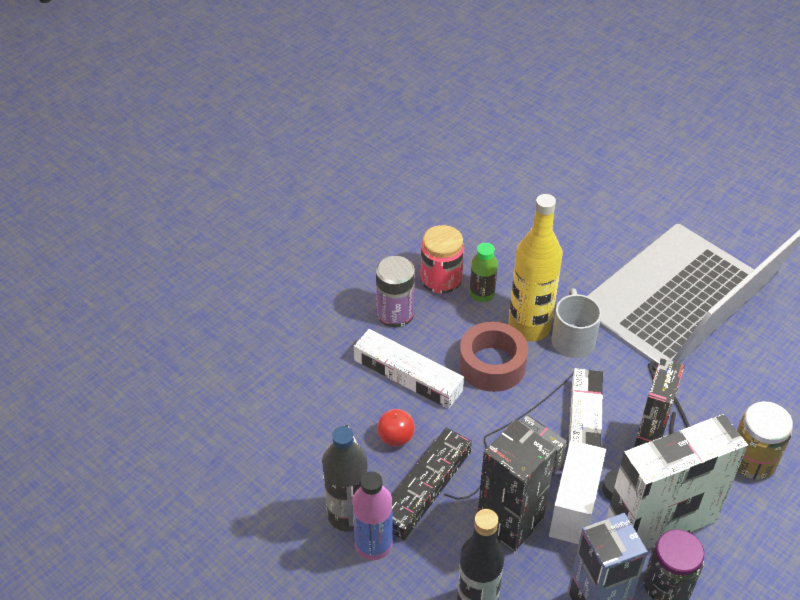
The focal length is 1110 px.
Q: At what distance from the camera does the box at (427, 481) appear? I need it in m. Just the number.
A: 1.71
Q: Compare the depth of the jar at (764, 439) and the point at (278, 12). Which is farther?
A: point at (278, 12)
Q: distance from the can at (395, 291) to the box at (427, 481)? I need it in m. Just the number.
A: 0.35
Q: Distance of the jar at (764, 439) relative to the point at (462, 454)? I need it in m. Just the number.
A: 0.46
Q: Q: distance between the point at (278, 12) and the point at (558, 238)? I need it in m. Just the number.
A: 0.96
